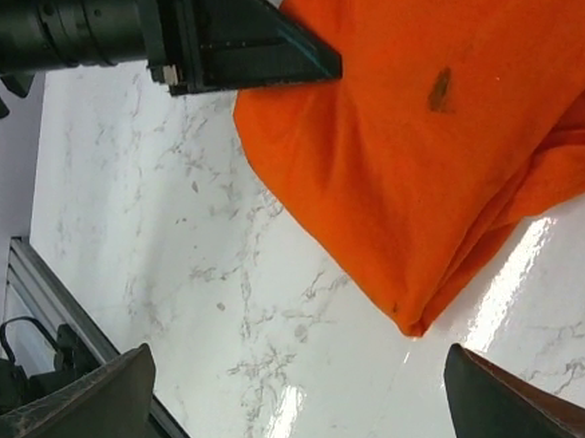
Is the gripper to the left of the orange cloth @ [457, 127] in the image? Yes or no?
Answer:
Yes
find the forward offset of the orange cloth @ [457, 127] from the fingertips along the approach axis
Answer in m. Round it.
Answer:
0.13 metres
